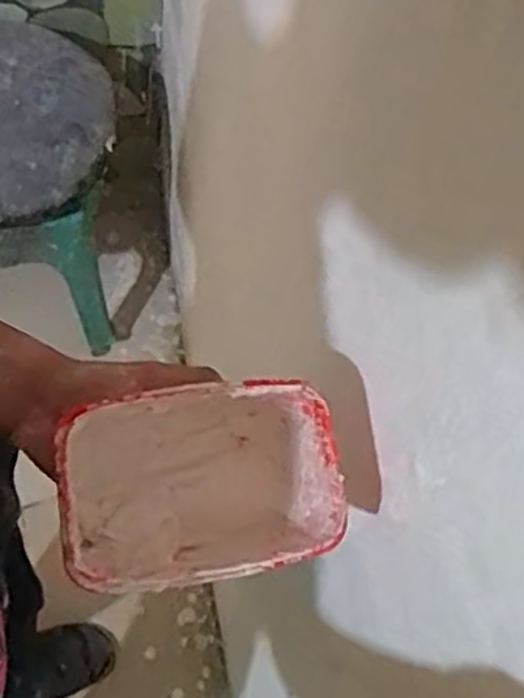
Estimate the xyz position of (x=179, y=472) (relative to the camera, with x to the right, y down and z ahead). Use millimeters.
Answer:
(-53, 77, 513)

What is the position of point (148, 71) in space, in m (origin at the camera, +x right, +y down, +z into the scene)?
(-0.218, -0.532, 1.465)

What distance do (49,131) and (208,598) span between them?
86.2 centimetres

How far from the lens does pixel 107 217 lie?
173.9cm

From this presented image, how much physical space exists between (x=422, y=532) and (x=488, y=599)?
7.7cm

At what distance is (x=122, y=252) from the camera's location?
1746 mm

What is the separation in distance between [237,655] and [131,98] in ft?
3.496

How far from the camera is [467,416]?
0.375 meters

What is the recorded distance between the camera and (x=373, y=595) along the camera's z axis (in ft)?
1.823

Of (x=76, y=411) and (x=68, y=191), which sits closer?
(x=76, y=411)

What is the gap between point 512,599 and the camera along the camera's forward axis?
35.8cm

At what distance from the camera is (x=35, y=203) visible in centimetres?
113.6

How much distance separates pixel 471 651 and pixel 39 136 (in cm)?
96.9

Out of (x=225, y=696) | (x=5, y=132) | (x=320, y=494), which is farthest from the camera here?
(x=225, y=696)

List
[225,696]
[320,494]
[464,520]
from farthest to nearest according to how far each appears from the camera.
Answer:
[225,696], [320,494], [464,520]

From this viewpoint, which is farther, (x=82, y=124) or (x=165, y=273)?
(x=165, y=273)

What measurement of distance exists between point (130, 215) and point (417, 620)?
54.45 inches

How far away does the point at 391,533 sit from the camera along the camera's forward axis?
1.654 ft

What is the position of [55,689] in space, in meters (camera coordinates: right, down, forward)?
(-0.333, 0.541, 1.324)

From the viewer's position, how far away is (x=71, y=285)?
1.351m

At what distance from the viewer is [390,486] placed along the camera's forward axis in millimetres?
493

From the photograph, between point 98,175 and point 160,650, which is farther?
point 160,650

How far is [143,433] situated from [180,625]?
105.1 cm
